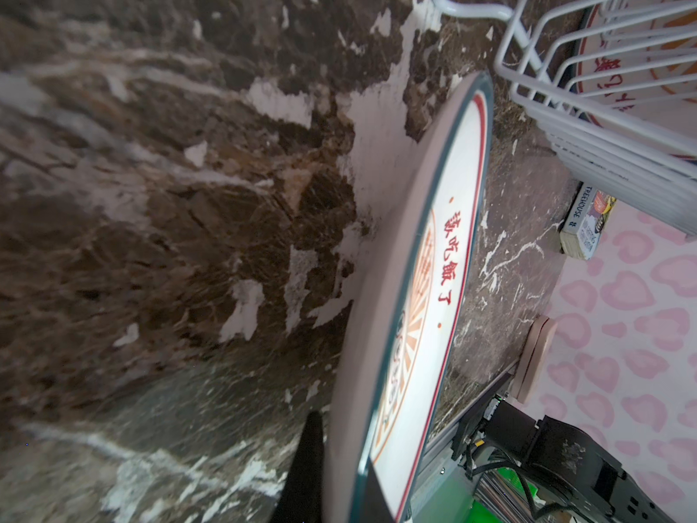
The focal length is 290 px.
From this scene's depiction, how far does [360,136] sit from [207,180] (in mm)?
63

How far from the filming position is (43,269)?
0.207 ft

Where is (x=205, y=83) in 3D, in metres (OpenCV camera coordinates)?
(-0.038, -0.044, 0.075)

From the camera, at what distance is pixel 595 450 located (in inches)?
15.41

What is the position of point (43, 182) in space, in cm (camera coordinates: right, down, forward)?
(-6.6, -1.6, 5.9)

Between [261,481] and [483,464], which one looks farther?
[483,464]

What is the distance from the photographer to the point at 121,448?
3.51 inches

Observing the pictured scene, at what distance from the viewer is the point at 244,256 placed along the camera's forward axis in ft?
0.32

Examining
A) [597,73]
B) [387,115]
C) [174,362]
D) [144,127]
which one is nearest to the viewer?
[144,127]

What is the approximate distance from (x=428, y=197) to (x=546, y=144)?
28.6 cm

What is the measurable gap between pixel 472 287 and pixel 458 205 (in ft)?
0.42

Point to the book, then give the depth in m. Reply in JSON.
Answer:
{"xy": [587, 227], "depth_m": 0.491}

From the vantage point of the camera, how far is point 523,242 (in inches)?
13.61

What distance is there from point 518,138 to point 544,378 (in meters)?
0.68

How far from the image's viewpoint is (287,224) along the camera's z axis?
0.350 feet

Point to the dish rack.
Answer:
(645, 157)

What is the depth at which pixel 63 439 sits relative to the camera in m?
0.08

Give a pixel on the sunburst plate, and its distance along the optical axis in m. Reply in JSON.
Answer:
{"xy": [432, 280], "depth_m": 0.191}

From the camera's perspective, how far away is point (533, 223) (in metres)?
0.35

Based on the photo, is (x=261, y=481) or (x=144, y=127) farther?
(x=261, y=481)
